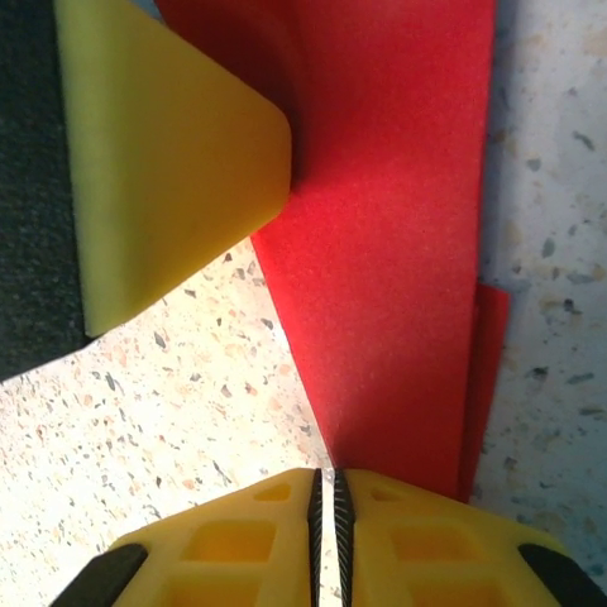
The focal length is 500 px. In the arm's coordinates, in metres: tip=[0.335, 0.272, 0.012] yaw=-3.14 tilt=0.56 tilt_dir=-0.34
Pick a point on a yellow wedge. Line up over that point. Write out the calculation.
Yellow wedge: at (171, 166)
Spot straight below the gripper: (343, 478)
Error right in the image ≈ -0.002 m
Error up in the image ≈ 0.059 m
Image right, in the arm's axes = (cos(yaw), sin(yaw)) = (cos(-3.14), sin(-3.14)) = (-1.000, -0.002)
Image up, in the arm's axes = (-sin(yaw), cos(yaw)) = (0.002, -1.000)
Move = error right × image right + error up × image up = -0.002 × (-1.000, -0.002) + 0.059 × (0.002, -1.000) = (0.002, -0.059) m
Target = tip + move = (0.335, 0.272) + (0.002, -0.059) = (0.337, 0.213) m
Length of the move = √(0.002² + (-0.059)²) = 0.059 m
Lined up before the move (within 0.02 m)? 0.059 ≥ 0.02, so no
